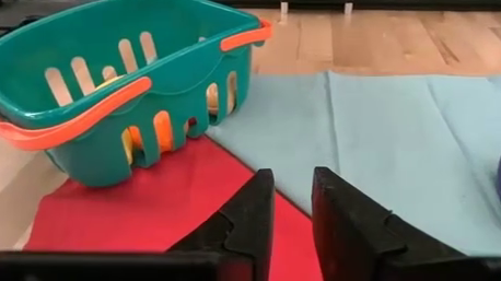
So is the light-blue cloth at (412, 135) left of the fingers, or right of them?
A) right B) left
-> A
distance camera the light-blue cloth at (412, 135)
A) 67.6 cm B) 140.2 cm C) 32.6 cm D) 15.7 cm
-> C
